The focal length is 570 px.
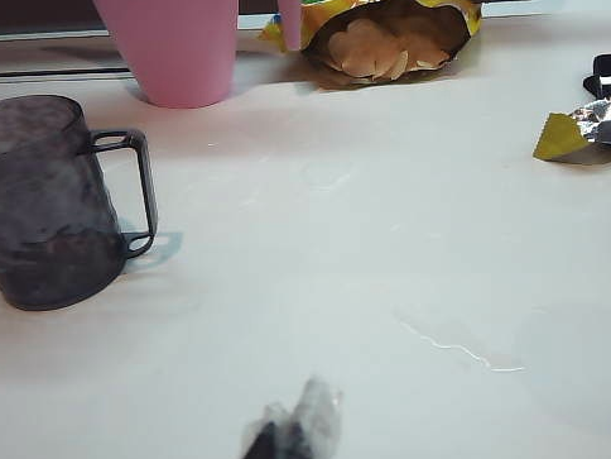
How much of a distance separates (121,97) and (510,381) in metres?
0.473

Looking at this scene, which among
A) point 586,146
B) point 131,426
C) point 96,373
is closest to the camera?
point 131,426

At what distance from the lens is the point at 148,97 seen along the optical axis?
562 mm

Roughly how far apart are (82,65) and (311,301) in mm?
502

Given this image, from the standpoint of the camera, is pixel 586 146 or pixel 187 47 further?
pixel 187 47

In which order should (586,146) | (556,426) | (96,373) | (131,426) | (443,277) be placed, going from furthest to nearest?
(586,146) > (443,277) > (96,373) > (131,426) > (556,426)

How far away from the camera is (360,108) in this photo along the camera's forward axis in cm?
51.5

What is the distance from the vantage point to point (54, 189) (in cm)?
29.7

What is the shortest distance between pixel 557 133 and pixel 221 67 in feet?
0.988

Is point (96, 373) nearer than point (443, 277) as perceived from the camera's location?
Yes

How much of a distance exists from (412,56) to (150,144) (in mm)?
261

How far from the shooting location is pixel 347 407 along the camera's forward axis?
0.840 feet

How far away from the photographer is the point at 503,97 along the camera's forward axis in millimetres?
502

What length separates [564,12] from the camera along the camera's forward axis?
683 millimetres

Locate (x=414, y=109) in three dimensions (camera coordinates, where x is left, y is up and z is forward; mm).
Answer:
(-97, 106, 501)

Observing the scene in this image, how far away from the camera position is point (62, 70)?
671 millimetres

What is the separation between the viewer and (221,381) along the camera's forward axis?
0.907 feet

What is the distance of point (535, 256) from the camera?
325 millimetres

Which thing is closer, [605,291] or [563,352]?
[563,352]

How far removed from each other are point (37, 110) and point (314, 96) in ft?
0.890

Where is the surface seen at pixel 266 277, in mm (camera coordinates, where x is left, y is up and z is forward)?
(22, -28, 335)

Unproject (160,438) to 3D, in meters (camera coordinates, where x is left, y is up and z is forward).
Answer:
(0.062, -0.090, 0.255)

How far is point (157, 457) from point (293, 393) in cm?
6.2
